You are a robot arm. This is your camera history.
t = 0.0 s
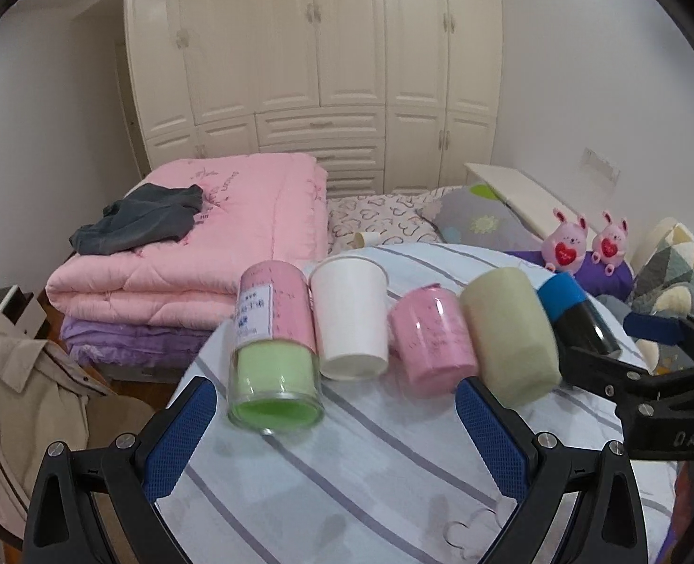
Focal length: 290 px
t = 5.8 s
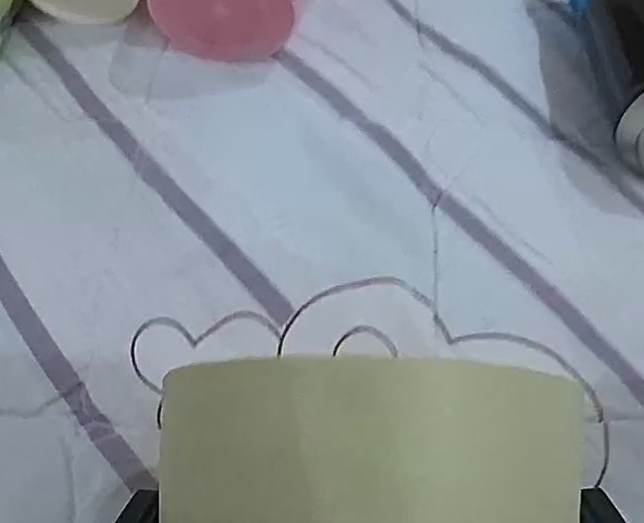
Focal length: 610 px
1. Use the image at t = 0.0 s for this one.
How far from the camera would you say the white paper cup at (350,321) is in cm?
21.2 centimetres
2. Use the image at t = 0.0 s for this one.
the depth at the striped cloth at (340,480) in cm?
16.9 centimetres
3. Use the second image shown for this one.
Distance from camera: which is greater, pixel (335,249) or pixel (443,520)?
pixel (335,249)
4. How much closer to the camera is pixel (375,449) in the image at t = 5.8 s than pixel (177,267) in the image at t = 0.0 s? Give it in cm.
55.1 centimetres
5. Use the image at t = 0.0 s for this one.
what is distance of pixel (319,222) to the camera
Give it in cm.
95.1 centimetres
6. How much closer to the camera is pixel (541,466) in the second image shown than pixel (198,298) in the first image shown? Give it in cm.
57.4 centimetres
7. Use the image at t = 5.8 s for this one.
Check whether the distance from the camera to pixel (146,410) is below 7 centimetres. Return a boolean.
false
